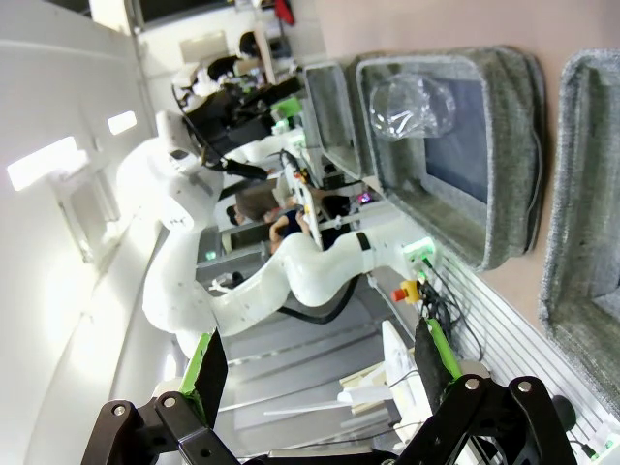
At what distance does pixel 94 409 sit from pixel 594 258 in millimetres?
2647

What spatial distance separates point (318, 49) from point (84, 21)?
2.826m

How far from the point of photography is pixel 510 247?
327mm

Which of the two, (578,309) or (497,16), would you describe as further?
(497,16)

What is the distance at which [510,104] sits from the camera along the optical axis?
256 millimetres

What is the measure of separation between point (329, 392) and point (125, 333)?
214.3cm

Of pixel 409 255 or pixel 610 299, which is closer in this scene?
pixel 610 299

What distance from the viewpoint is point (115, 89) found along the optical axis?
3.879 m

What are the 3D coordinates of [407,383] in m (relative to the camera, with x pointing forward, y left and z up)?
(1.009, -0.308, -0.438)

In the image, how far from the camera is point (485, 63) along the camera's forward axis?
0.246m

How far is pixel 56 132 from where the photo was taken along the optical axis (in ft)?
7.681

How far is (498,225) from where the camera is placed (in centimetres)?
30.6

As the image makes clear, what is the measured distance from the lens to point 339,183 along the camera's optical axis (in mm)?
2439

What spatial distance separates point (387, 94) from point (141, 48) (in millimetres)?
6150

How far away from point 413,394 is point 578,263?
0.868 metres

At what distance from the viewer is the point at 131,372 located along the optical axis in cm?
265.2

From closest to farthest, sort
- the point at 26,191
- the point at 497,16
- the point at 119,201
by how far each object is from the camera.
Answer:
1. the point at 497,16
2. the point at 26,191
3. the point at 119,201

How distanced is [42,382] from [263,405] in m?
2.400

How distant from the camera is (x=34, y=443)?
1220mm

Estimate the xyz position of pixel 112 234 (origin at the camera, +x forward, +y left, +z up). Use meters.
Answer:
(3.102, 1.897, 0.063)

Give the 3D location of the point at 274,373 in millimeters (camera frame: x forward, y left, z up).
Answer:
(3818, 374, -1493)

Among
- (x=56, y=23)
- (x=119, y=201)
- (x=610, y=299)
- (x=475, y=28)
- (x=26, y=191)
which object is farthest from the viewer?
(x=119, y=201)

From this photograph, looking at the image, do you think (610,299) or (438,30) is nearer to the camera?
(610,299)
